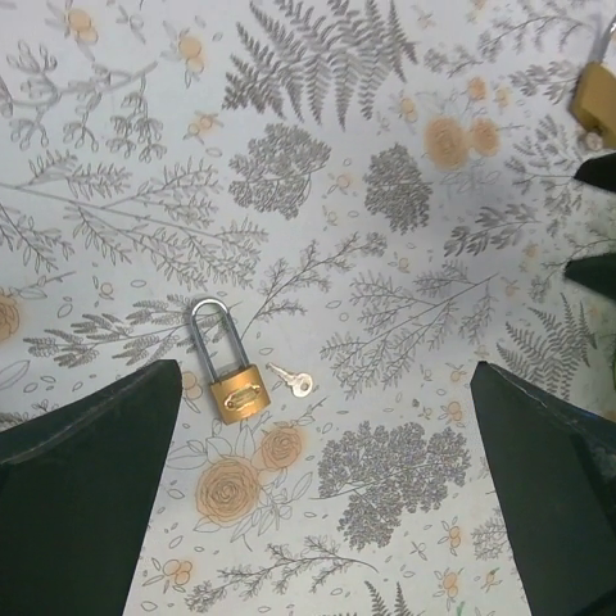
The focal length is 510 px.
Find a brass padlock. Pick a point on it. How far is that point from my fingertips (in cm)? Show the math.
Where the fingertips would meet: at (326, 373), depth: about 14.9 cm
Brass padlock: at (240, 392), depth: about 29.3 cm
Forward = object depth - fingertip depth = 29.3 - 14.9 = 14.4 cm
Right of the fingertips: about -5.1 cm
Down from the fingertips: about 2.8 cm
Distance = sqrt(forward^2 + right^2 + down^2) = sqrt(14.4^2 + (-5.1)^2 + 2.8^2) = 15.5 cm
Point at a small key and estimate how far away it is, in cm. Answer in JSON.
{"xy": [299, 381], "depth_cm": 32.4}
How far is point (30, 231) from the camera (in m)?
0.254
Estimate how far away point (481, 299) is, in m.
0.397
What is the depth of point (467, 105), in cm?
39.0
